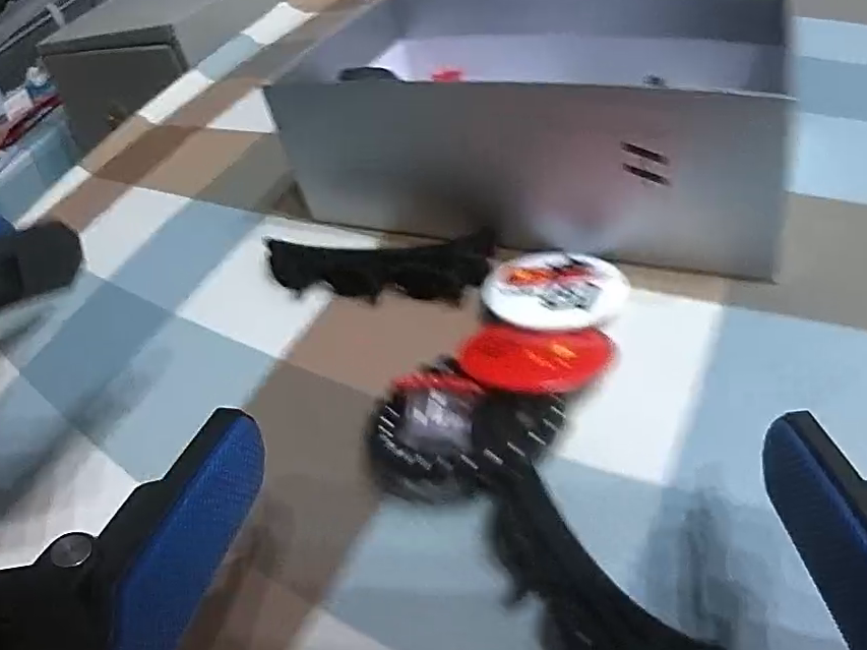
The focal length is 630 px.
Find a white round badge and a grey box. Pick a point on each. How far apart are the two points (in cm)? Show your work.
White round badge: at (547, 293), depth ≈ 18.3 cm
Grey box: at (620, 119), depth ≈ 17.0 cm
Difference across the image ≈ 5.3 cm
Depth difference = 18.3 − 17.0 = 1.3 cm
Straight-line distance = √(difference across the image² + depth difference²) = √(5.3² + 1.3²) = 5.5 cm
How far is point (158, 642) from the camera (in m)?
0.063
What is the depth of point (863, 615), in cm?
6.6
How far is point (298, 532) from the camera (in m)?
0.144
